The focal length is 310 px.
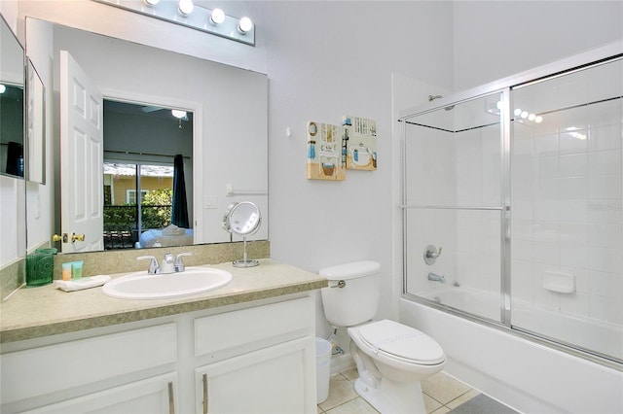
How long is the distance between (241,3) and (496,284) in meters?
2.65

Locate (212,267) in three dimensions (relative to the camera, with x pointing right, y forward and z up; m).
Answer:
(-0.48, 1.51, -0.29)

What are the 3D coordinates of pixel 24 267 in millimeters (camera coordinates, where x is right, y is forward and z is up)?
(-1060, 1156, -225)

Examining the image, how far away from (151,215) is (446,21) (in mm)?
2927

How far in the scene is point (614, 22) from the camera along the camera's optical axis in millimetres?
1978

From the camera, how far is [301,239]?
1.95m

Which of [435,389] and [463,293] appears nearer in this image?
[435,389]

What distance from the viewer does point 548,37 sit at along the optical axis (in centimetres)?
225

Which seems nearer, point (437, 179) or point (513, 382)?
point (513, 382)

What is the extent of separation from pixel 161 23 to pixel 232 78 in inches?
15.7

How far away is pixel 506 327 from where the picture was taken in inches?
70.6

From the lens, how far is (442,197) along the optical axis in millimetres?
2705

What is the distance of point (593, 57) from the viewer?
148 cm

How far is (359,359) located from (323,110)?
1589 mm

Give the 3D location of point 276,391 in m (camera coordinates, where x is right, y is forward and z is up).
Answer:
(-0.13, 1.21, -0.71)

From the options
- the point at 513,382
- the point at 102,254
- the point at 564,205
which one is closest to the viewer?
the point at 102,254

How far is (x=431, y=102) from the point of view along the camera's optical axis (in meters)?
2.26

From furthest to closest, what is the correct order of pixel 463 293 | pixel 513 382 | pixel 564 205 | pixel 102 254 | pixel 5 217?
1. pixel 463 293
2. pixel 564 205
3. pixel 513 382
4. pixel 102 254
5. pixel 5 217

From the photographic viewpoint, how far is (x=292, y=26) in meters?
1.91

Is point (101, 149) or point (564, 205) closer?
point (101, 149)

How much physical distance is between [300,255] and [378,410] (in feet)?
3.15

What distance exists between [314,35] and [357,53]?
364mm

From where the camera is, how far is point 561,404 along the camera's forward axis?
1528 millimetres
